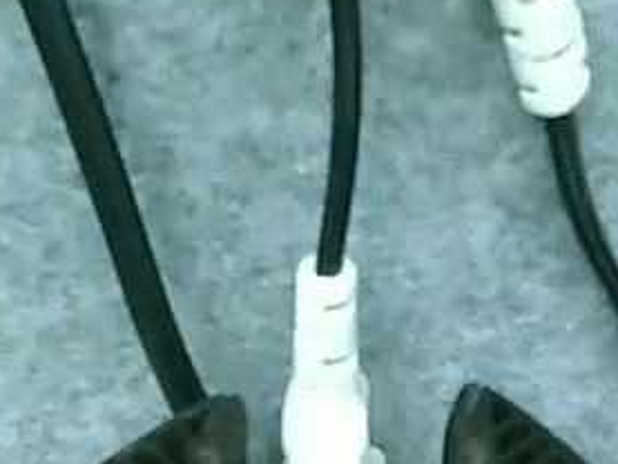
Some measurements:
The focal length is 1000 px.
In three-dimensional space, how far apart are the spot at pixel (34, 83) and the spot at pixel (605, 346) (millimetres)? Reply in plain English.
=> Best guess: 85 mm.
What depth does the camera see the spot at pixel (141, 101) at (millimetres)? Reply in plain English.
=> Around 128 mm.
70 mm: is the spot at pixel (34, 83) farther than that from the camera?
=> yes
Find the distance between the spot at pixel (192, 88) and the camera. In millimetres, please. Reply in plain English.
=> That's 128 mm.
